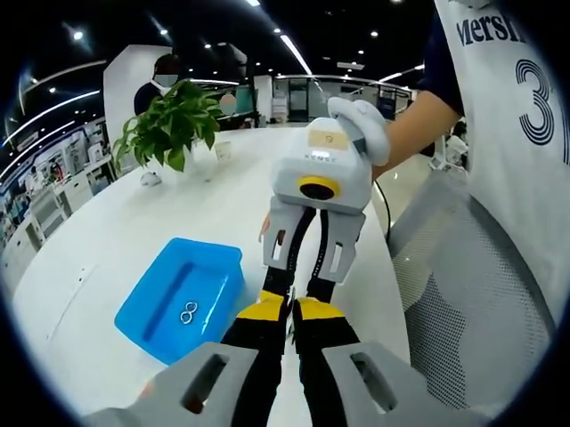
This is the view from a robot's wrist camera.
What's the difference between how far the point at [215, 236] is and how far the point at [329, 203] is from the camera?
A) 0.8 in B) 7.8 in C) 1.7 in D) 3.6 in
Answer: B
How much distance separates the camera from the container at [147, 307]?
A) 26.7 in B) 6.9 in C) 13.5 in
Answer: B
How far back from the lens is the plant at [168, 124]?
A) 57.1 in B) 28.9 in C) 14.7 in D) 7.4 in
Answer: C
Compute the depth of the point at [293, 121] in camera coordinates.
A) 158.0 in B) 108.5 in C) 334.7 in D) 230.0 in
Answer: D
